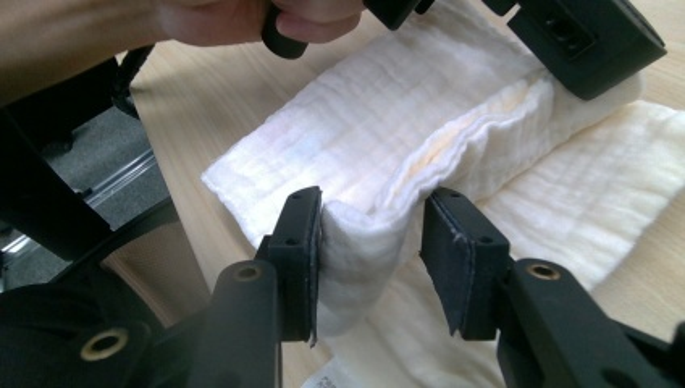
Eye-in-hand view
how far the cloth at <356, 243> from the spot at pixel <357, 333>
Give it in cm.
Answer: 5
For my depth test, please say which of the spot at pixel <328, 371> and the cloth at <356, 243> is the farther object.
Answer: spot at pixel <328, 371>
distance from camera to the spot at pixel <201, 204>, in cm?
Answer: 18
From the spot at pixel <201, 204>, how far is the spot at pixel <470, 348>, in cm?
Answer: 14
